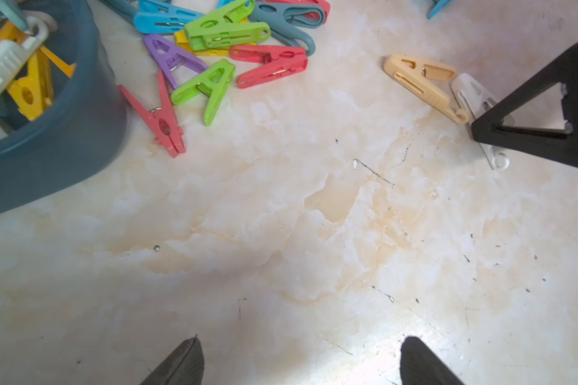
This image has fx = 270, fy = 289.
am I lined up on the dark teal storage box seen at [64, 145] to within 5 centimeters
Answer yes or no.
no
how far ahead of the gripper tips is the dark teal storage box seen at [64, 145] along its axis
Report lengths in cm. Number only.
5.8
